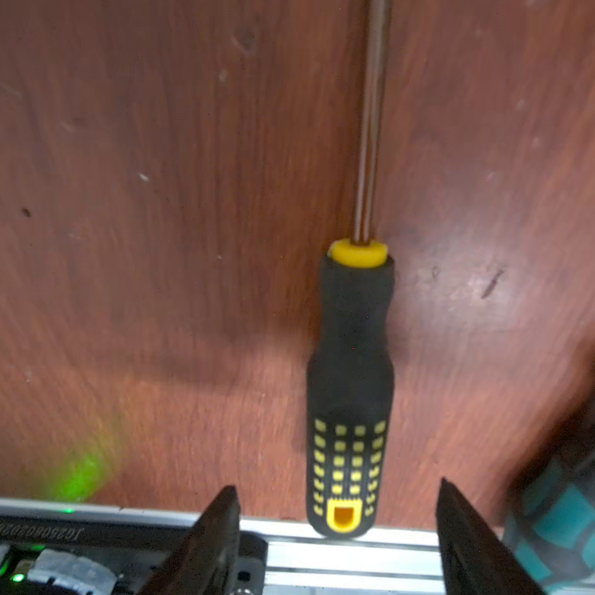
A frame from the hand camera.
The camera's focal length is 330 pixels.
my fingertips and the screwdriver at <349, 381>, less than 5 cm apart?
yes

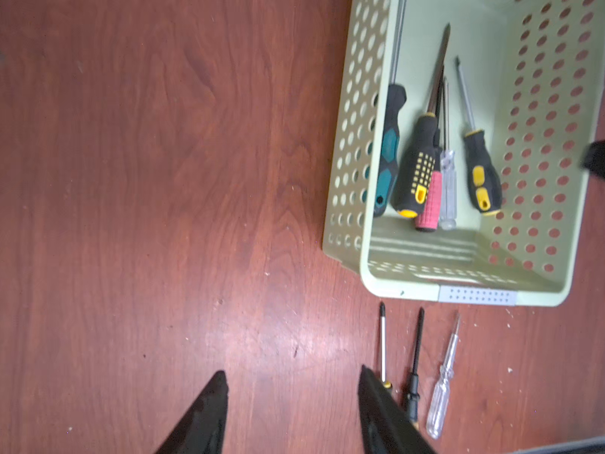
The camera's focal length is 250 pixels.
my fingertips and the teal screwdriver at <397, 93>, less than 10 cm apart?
no

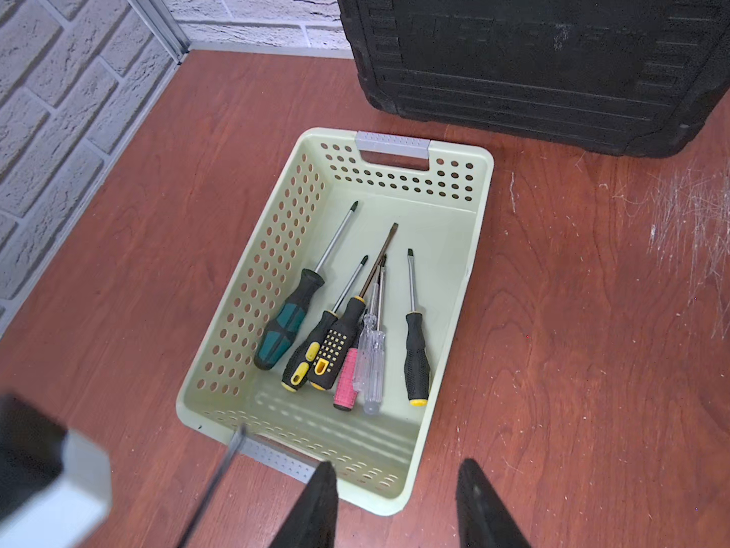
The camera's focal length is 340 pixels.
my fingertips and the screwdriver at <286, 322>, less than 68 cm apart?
yes

